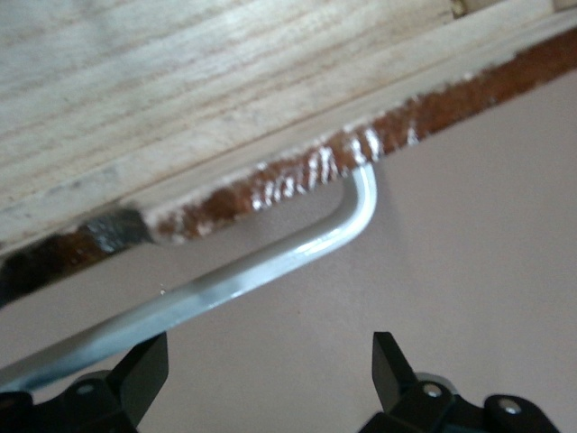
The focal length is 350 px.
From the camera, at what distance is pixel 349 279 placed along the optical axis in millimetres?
288

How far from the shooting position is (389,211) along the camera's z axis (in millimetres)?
284

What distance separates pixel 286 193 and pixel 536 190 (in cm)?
31.0

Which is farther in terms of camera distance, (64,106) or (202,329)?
(202,329)

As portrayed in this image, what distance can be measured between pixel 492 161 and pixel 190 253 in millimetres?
259

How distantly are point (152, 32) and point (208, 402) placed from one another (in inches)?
10.51

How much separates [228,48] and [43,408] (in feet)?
0.566

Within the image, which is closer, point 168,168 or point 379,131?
point 379,131

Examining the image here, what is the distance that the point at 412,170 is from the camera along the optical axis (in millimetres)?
281

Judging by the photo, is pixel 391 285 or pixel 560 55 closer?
pixel 560 55

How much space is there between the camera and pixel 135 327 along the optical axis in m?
0.121

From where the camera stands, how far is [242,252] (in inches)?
10.37

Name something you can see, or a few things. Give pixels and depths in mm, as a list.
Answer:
- white handle (271, 271): 135 mm

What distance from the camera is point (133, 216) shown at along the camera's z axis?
0.307 feet

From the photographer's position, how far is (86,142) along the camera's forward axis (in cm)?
17.9

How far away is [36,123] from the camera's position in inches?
6.86

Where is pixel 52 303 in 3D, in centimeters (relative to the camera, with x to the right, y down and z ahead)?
(-16.6, 5.8, 24.1)

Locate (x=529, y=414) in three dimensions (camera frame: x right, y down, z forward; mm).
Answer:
(65, 53, 94)
